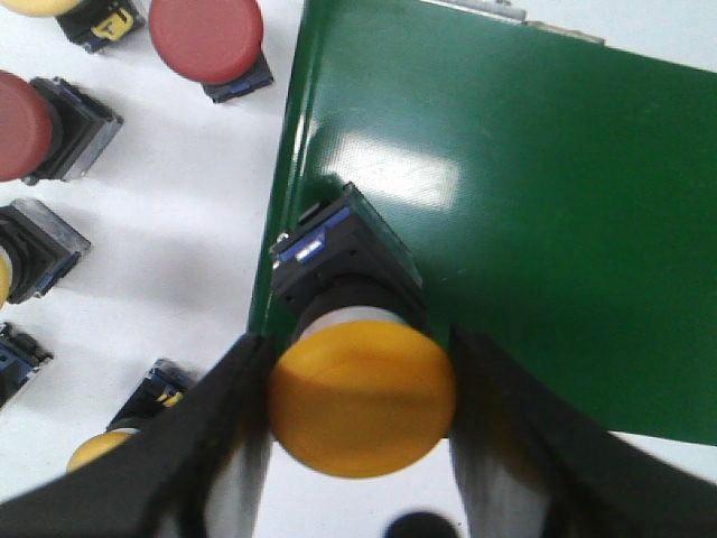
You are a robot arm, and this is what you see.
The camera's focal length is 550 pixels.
How much distance lies between point (428, 342) and point (306, 77), point to point, in inches? Digits only.
4.9
Estimate the distance from the camera to point (145, 457). Give it in inches. Digits only.
2.8
Which is the far one, point (428, 342) or point (434, 68)?
point (434, 68)
distance camera point (695, 123)
Give it in inches. Digits only.
8.4
Tell me which of point (217, 214) and point (306, 77) sits nearer to the lens.
point (306, 77)
